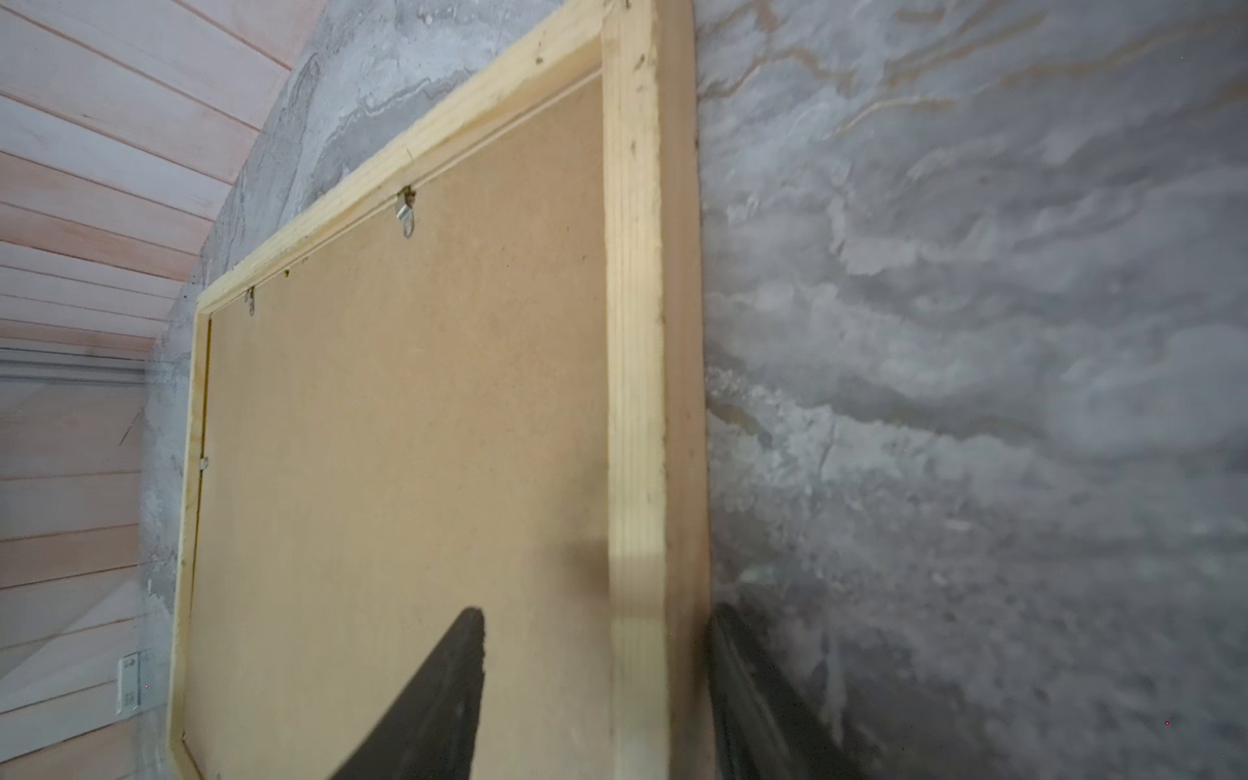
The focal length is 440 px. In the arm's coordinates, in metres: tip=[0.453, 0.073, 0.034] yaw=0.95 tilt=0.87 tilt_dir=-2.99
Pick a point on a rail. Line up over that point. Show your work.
Rail: at (641, 339)
Going straight down, the gripper lands at: (621, 614)
Error right in the picture ≈ 0.015 m
Error up in the picture ≈ 0.058 m
Picture right, in the arm's axes = (cos(yaw), sin(yaw)) = (cos(0.95), sin(0.95)) = (0.582, 0.813)
Picture up, in the arm's axes = (-sin(yaw), cos(yaw)) = (-0.813, 0.582)
Move = error right × picture right + error up × picture up = 0.015 × (0.582, 0.813) + 0.058 × (-0.813, 0.582) = (-0.038, 0.046) m
Goal = tip + move = (0.453, 0.073) + (-0.038, 0.046) = (0.415, 0.119) m
Distance to move = √((-0.038)² + 0.046²) = 0.060 m
Lined up already (within 0.02 m)? 0.060 ≥ 0.02, so no
